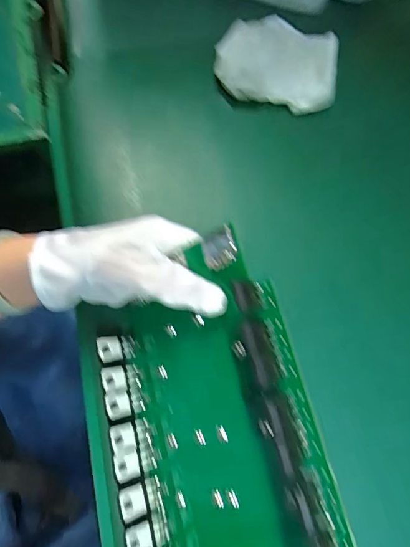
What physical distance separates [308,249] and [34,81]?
47.6 cm

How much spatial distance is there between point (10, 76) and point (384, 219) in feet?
1.894

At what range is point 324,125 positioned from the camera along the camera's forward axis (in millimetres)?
431

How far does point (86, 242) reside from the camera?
25.6 centimetres

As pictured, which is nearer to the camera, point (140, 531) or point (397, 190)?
point (140, 531)

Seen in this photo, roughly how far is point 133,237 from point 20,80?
0.400 metres

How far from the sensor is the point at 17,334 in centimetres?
37.6

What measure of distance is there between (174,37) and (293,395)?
389mm

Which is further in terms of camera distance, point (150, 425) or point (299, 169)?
point (299, 169)

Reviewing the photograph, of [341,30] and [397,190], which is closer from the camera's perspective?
[341,30]

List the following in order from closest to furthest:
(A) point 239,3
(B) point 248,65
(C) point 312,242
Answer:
1. (B) point 248,65
2. (A) point 239,3
3. (C) point 312,242

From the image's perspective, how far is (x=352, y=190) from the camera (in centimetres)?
51.4

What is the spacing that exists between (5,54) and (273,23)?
0.380m

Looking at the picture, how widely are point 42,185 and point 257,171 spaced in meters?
0.348

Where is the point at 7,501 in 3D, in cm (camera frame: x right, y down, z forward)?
(-18.0, 20.8, 32.5)

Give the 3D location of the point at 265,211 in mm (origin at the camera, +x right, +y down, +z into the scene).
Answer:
(97, -99, 571)

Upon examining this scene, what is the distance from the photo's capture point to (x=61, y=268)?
0.247 m

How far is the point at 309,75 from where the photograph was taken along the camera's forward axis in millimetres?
361

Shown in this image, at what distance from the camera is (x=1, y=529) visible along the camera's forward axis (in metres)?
0.318

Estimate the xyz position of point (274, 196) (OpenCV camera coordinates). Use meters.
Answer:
(0.106, -0.118, 0.547)

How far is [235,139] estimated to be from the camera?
1.492 ft

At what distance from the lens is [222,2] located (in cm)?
41.3

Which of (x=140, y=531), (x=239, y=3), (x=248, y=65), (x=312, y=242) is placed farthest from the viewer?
(x=312, y=242)
